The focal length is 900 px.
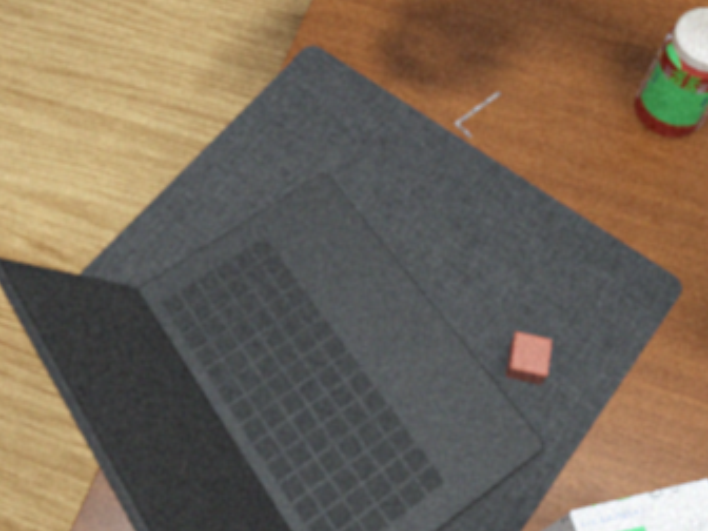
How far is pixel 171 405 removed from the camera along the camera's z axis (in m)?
0.70

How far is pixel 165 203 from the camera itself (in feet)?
2.81

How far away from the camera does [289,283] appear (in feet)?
2.67

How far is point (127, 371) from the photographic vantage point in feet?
2.23

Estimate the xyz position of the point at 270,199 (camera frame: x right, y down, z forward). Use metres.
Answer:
(-0.080, -0.063, 0.861)

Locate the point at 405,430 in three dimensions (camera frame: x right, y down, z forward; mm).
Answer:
(41, 135, 766)

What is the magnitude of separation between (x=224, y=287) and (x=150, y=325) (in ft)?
0.25

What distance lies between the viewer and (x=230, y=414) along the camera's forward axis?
0.77m

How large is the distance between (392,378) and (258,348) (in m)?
0.12

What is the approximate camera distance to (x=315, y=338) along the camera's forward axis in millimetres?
796

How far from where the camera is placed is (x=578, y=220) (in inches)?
33.83

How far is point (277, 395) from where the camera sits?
77.5cm

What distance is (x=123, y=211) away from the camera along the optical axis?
1666mm

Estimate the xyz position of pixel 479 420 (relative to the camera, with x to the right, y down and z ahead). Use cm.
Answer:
(10.2, 12.6, 77.2)
